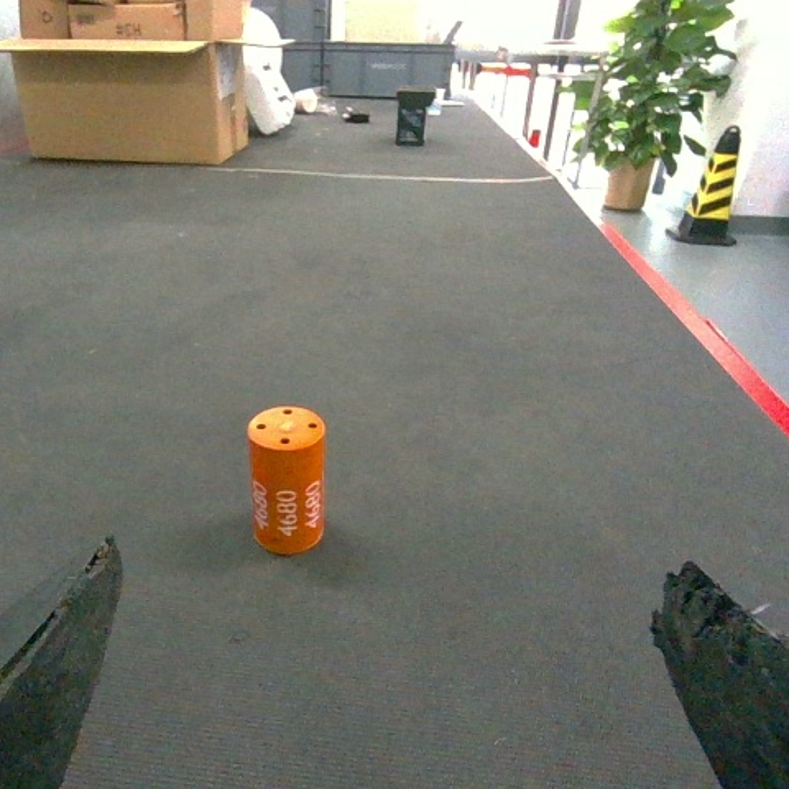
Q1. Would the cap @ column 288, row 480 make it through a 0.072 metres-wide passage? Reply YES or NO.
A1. YES

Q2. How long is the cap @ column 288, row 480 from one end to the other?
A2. 9.1 centimetres

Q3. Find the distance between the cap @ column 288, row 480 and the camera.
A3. 37.4 centimetres

